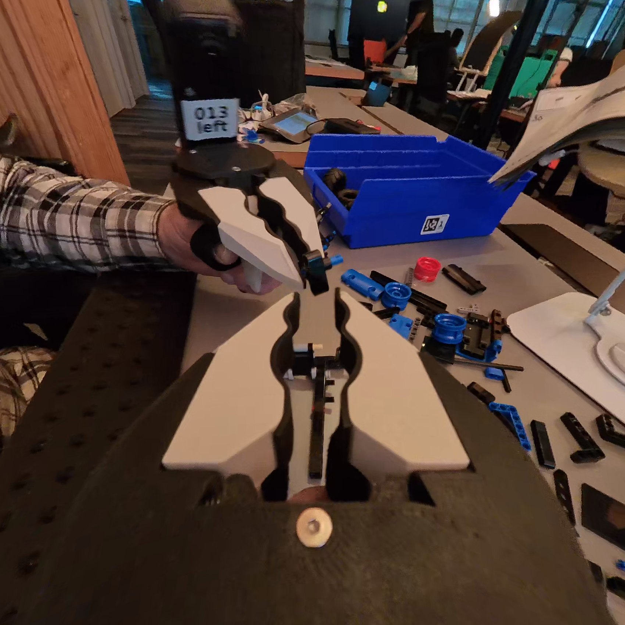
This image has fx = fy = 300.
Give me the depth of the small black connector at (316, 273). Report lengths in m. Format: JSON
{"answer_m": 0.15}
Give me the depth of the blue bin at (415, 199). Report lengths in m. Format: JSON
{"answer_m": 0.40}
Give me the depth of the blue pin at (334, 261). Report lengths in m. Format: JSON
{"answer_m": 0.16}
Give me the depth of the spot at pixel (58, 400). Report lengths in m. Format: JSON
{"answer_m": 0.22}
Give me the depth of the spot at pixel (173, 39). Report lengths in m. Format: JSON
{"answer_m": 0.17}
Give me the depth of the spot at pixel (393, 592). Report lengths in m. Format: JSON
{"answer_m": 0.04}
